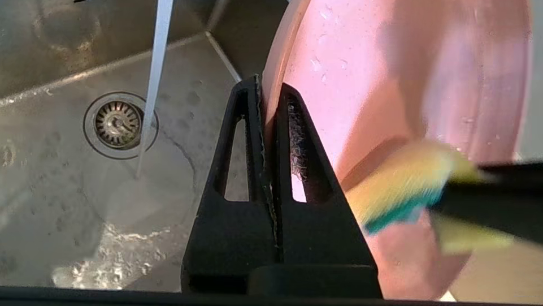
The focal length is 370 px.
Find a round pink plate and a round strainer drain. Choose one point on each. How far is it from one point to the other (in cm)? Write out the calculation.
Round pink plate: pixel (401, 50), depth ~ 18.9 cm
Round strainer drain: pixel (114, 112), depth ~ 57.1 cm
Offset across the image ~ 26.7 cm
Depth offset = 57.1 - 18.9 = 38.2 cm
Straight-line distance = sqrt(offset across the image**2 + depth offset**2) = sqrt(26.7**2 + 38.2**2) = 46.6 cm
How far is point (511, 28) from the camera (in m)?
0.198
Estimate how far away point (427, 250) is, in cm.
19.9
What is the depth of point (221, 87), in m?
0.657
